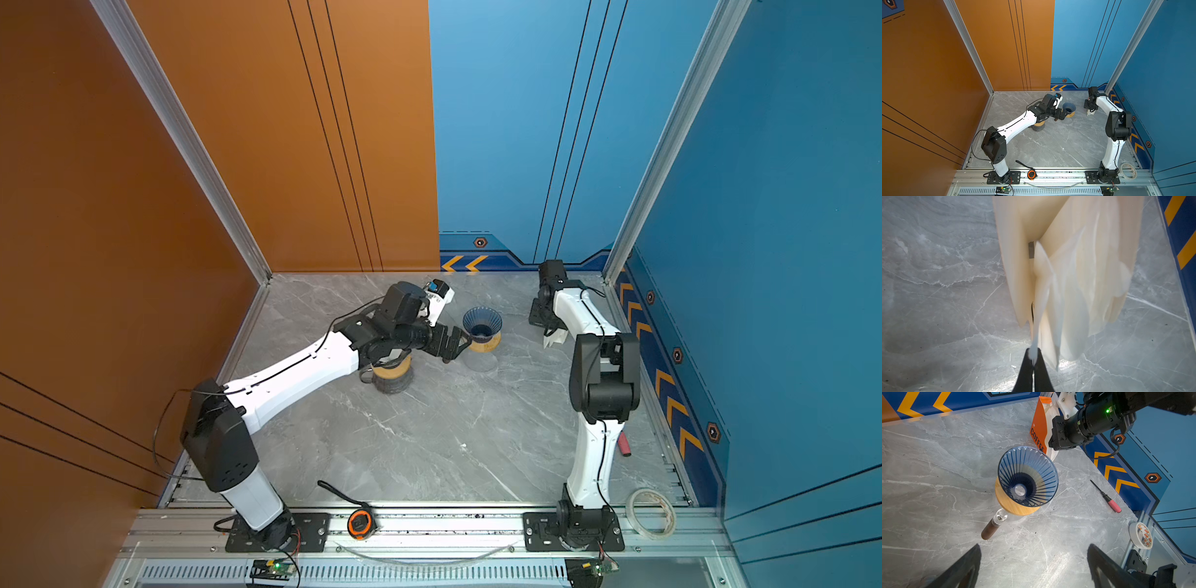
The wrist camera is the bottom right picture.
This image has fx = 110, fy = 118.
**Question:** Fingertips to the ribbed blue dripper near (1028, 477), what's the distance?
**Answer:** 5.7 in.

